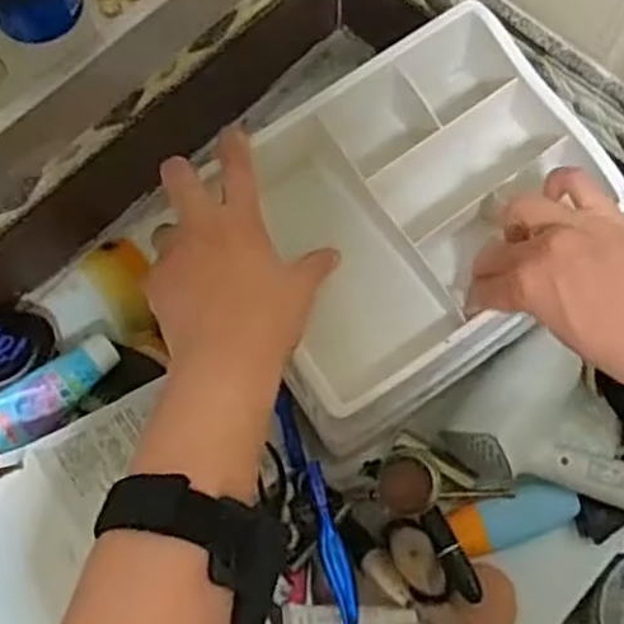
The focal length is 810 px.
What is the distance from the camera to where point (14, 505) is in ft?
2.04

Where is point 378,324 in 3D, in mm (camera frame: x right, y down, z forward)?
(42, 7, 518)

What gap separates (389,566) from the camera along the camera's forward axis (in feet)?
2.03

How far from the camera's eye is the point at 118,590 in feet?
1.10

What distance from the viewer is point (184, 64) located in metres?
0.64

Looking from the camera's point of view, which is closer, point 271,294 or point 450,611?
point 271,294

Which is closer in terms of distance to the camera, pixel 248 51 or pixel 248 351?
pixel 248 351

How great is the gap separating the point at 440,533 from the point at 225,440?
12.60 inches

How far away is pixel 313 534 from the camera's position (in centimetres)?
63.7

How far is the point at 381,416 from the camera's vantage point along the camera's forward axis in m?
0.58

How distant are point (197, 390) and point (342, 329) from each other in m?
0.16

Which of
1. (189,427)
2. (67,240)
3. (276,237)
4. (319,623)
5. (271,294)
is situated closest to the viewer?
(189,427)

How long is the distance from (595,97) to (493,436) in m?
0.27

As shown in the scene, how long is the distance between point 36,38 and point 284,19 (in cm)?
41.3

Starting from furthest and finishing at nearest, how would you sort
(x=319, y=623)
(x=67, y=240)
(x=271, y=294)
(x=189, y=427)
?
(x=67, y=240) > (x=319, y=623) > (x=271, y=294) > (x=189, y=427)

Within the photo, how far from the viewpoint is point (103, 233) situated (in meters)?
0.76

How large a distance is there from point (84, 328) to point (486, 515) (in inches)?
15.16

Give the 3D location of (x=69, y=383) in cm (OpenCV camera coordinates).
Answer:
(-19.9, 5.7, 68.2)

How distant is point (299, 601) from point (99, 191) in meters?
0.39

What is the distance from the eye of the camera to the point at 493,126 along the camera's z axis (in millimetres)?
548

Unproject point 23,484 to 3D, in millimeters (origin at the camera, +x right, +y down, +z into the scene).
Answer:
(-210, 124, 614)

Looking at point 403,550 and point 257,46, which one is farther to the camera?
point 257,46

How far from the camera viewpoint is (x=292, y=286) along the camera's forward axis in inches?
18.23
